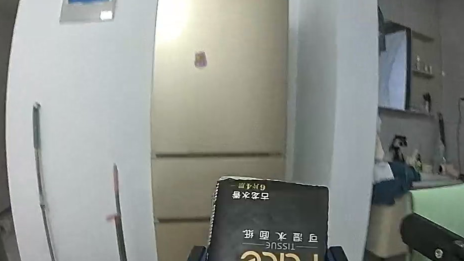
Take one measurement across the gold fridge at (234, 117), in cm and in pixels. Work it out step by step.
Physical size ≈ 52.7 cm
Opposite edges: (150, 115), (286, 119)
Size in the image = √((286 − 150)² + (119 − 115)²) = 136 px
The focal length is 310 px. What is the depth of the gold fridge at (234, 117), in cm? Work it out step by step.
Distance from the camera = focal length × physical size / size in the image = 310 × 52.7 / 136 = 120.1 cm
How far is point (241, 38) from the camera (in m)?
1.108
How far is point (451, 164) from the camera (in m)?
2.007
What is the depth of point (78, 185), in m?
1.456
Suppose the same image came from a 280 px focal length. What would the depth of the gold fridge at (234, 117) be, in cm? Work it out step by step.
Distance from the camera = focal length × physical size / size in the image = 280 × 52.7 / 136 = 108.5 cm
